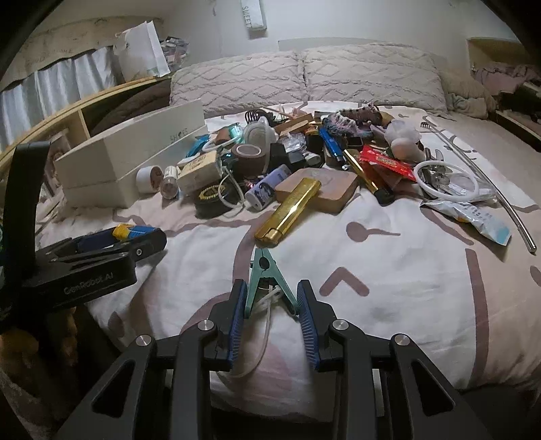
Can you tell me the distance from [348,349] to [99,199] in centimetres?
40.1

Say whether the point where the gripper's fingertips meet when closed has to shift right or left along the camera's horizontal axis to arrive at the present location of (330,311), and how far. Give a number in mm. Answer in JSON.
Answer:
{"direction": "right", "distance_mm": 25}

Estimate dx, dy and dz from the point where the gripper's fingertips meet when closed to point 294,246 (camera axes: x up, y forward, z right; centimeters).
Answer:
(2.6, 2.6, 1.5)

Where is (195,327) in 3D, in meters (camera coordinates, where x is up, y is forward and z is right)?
(-0.038, 0.073, -0.031)

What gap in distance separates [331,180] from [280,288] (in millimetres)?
133

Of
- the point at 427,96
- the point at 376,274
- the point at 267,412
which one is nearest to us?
the point at 267,412

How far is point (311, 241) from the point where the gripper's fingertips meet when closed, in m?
0.049

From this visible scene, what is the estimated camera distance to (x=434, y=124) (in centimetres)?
38.2

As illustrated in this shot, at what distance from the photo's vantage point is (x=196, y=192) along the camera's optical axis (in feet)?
0.771

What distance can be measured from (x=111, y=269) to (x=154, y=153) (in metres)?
0.292

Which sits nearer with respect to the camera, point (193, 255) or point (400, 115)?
point (193, 255)

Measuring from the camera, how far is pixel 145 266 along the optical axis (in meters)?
0.161

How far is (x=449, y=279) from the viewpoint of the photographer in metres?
0.095

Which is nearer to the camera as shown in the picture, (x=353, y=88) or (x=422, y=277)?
(x=422, y=277)

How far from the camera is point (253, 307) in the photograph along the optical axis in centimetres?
11.8

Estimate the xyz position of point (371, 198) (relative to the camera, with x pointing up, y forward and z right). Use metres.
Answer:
(0.032, 0.176, 0.091)

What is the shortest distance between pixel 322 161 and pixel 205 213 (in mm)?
171

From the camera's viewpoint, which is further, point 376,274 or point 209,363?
point 376,274

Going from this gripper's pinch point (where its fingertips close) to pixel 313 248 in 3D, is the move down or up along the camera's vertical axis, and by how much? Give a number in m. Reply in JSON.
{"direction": "up", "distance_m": 0.025}

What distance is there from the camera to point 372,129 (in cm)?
25.1

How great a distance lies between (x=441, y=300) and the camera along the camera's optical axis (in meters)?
0.087

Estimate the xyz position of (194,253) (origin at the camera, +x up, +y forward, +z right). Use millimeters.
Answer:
(-17, 166, -66)

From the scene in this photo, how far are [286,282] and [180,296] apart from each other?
3.03 inches

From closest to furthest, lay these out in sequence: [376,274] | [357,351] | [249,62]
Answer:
1. [357,351]
2. [376,274]
3. [249,62]

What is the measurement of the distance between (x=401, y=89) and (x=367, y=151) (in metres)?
0.775

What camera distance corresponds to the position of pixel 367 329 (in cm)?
9.3

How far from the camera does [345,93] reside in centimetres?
67.5
